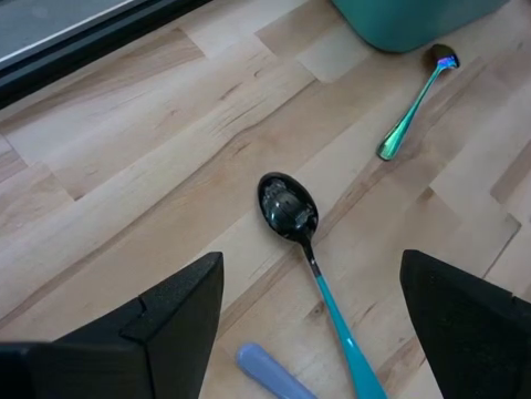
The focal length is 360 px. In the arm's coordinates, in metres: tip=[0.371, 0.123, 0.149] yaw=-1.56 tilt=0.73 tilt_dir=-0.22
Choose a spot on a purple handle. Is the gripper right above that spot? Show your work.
Purple handle: pixel (259, 365)
Where the gripper would land: (252, 307)
Error right in the image: about 0.006 m
Error up in the image: about -0.038 m
Image right, in the arm's axes = (cos(yaw), sin(yaw)) = (cos(-1.56), sin(-1.56)) = (0.011, -1.000)
Image up, in the arm's axes = (-sin(yaw), cos(yaw)) = (1.000, 0.011)
Move = error right * image right + error up * image up = 0.006 * (0.011, -1.000) + (-0.038) * (1.000, 0.011) = (-0.038, -0.006) m
Target = tip + move = (0.371, 0.123) + (-0.038, -0.006) = (0.333, 0.117) m
Distance to move = sqrt((-0.038)^2 + (-0.006)^2) = 0.038 m
Lined up (within 0.02 m)? 0.038 >= 0.02, so no
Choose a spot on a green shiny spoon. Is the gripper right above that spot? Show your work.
Green shiny spoon: pixel (444, 54)
Where the gripper would land: (252, 307)
Error right in the image: about 0.196 m
Error up in the image: about 0.256 m
Image right, in the arm's axes = (cos(yaw), sin(yaw)) = (cos(-1.56), sin(-1.56)) = (0.011, -1.000)
Image up, in the arm's axes = (-sin(yaw), cos(yaw)) = (1.000, 0.011)
Move = error right * image right + error up * image up = 0.196 * (0.011, -1.000) + 0.256 * (1.000, 0.011) = (0.258, -0.193) m
Target = tip + move = (0.371, 0.123) + (0.258, -0.193) = (0.629, -0.070) m
Distance to move = sqrt(0.258^2 + (-0.193)^2) = 0.322 m
Lined up (within 0.02 m)? 0.322 >= 0.02, so no
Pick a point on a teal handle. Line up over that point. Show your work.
Teal handle: pixel (389, 147)
Where the gripper would land: (252, 307)
Error right in the image: about 0.122 m
Error up in the image: about 0.140 m
Image right, in the arm's axes = (cos(yaw), sin(yaw)) = (cos(-1.56), sin(-1.56)) = (0.011, -1.000)
Image up, in the arm's axes = (-sin(yaw), cos(yaw)) = (1.000, 0.011)
Move = error right * image right + error up * image up = 0.122 * (0.011, -1.000) + 0.140 * (1.000, 0.011) = (0.141, -0.120) m
Target = tip + move = (0.371, 0.123) + (0.141, -0.120) = (0.512, 0.003) m
Distance to move = sqrt(0.141^2 + (-0.120)^2) = 0.185 m
Already lined up (within 0.02 m)? 0.185 >= 0.02, so no
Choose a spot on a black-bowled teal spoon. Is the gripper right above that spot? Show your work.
Black-bowled teal spoon: pixel (289, 208)
Where the gripper would land: (252, 307)
Error right in the image: about 0.026 m
Error up in the image: about 0.073 m
Image right, in the arm's axes = (cos(yaw), sin(yaw)) = (cos(-1.56), sin(-1.56)) = (0.011, -1.000)
Image up, in the arm's axes = (-sin(yaw), cos(yaw)) = (1.000, 0.011)
Move = error right * image right + error up * image up = 0.026 * (0.011, -1.000) + 0.073 * (1.000, 0.011) = (0.073, -0.025) m
Target = tip + move = (0.371, 0.123) + (0.073, -0.025) = (0.444, 0.098) m
Distance to move = sqrt(0.073^2 + (-0.025)^2) = 0.077 m
Lined up (within 0.02 m)? 0.077 >= 0.02, so no
